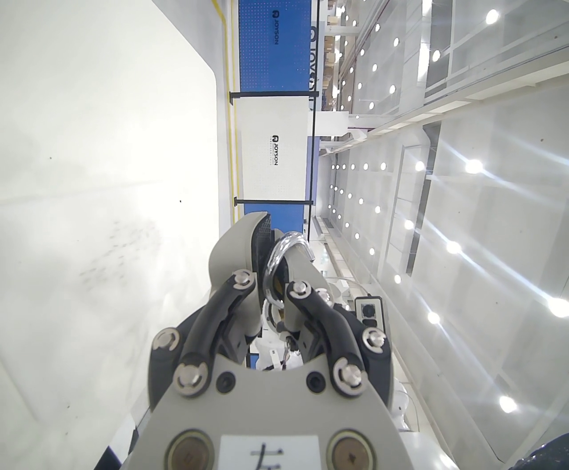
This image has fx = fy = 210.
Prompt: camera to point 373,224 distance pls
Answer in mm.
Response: 10288 millimeters.

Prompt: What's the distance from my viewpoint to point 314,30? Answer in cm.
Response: 245.9 centimeters.

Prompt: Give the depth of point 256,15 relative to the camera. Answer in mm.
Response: 2444 millimeters.

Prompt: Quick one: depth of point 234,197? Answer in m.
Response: 3.422 meters.

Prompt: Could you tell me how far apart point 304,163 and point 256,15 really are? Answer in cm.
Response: 188.9 centimeters.

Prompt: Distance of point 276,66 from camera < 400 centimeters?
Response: Yes.

